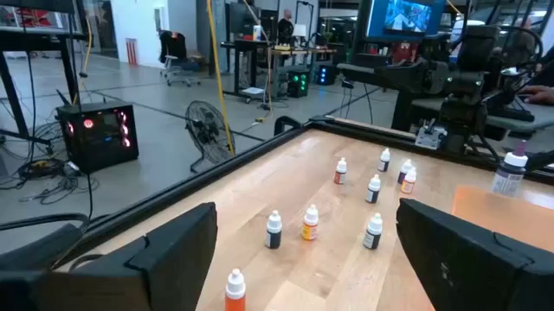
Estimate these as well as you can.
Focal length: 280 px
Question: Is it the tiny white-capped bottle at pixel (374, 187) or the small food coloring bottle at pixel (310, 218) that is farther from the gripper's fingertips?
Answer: tiny white-capped bottle

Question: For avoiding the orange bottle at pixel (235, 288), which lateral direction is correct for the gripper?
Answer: right

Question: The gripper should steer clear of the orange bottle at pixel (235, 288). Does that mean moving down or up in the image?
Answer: up

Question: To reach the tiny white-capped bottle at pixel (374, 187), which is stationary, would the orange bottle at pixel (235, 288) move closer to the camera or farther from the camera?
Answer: farther

